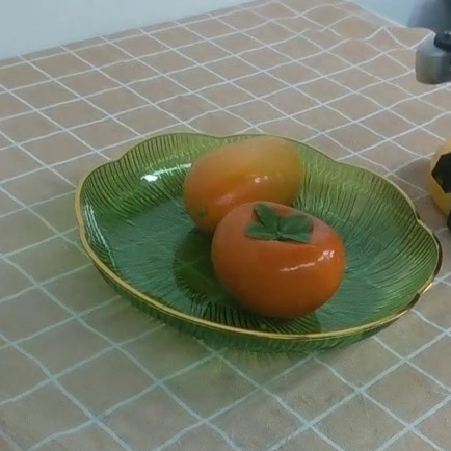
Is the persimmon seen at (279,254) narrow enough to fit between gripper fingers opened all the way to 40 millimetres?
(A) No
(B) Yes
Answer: A
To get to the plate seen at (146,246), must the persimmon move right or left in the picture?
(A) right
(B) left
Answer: B
